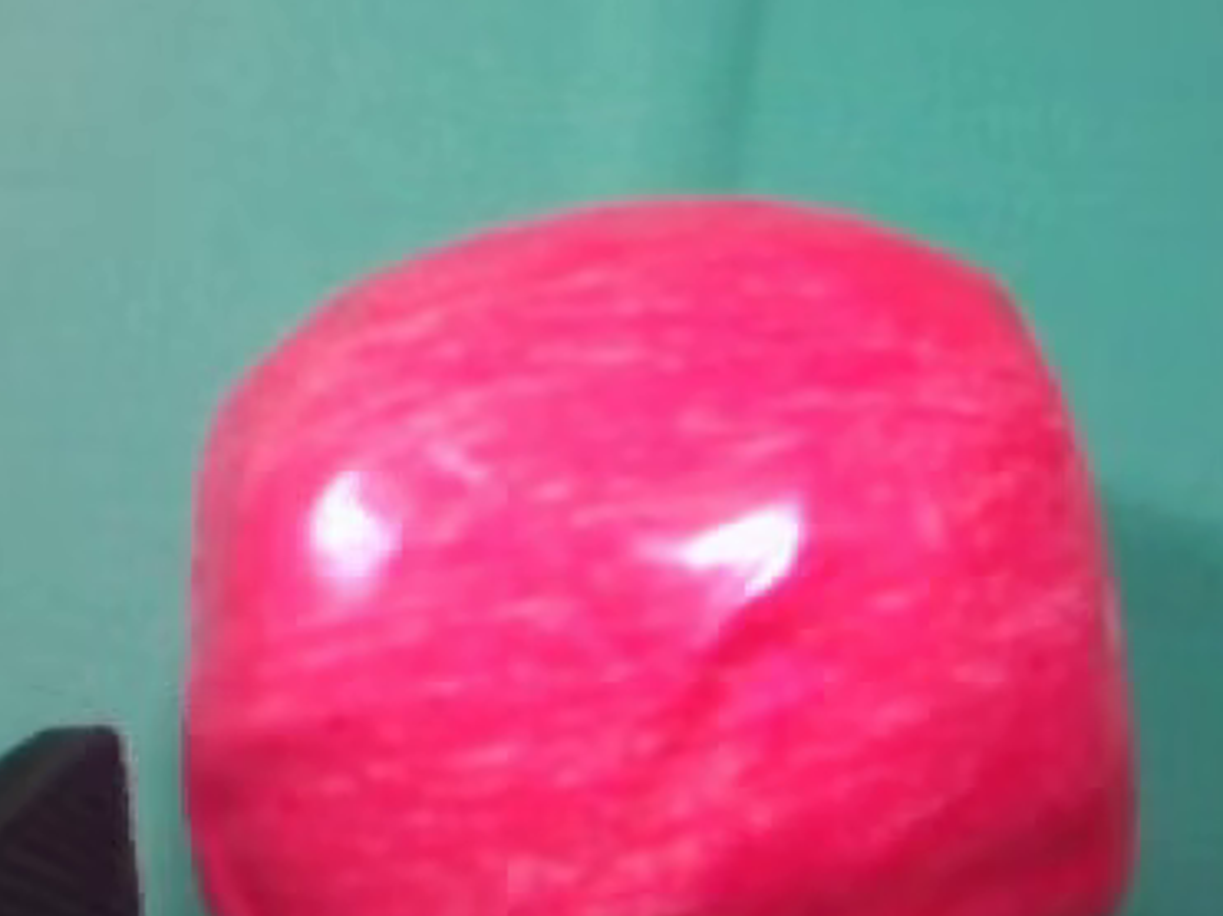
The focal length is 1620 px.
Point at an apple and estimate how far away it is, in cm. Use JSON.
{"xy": [654, 683], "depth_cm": 9.8}
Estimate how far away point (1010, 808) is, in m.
0.10
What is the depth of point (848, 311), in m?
0.11
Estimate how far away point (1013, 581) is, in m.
0.10
